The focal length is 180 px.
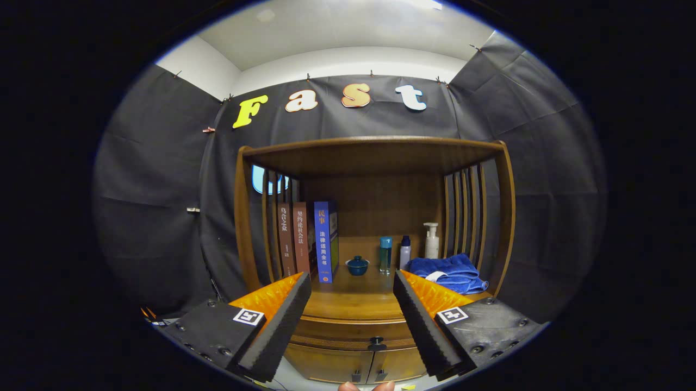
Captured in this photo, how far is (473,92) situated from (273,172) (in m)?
1.282

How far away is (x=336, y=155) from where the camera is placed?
13.84 inches

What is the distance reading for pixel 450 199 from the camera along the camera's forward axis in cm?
56.8

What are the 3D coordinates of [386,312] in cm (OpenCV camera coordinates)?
(7.4, 26.8, 30.6)

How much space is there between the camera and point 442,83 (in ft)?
2.951

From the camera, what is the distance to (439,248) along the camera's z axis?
56.9cm

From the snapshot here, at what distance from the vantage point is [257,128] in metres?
0.955

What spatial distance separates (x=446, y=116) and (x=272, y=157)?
3.597 feet

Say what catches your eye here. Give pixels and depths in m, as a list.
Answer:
- drawer (348,327): 0.273 m
- pump bottle (432,240): 0.516 m
- wooden cabinet (375,157): 0.379 m
- folded blue towel (448,271): 0.345 m
- small teal lidded cup (357,265): 0.533 m

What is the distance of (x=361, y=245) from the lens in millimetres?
630

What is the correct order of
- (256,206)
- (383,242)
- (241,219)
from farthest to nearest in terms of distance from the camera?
(256,206)
(383,242)
(241,219)

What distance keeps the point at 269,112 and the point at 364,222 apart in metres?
1.028

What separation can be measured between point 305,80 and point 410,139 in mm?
1209

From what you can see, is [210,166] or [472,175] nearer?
[472,175]

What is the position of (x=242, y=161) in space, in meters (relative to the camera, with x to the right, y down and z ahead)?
(-0.215, -0.095, 0.297)

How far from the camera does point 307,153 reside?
0.329 m

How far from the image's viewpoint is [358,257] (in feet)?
1.828
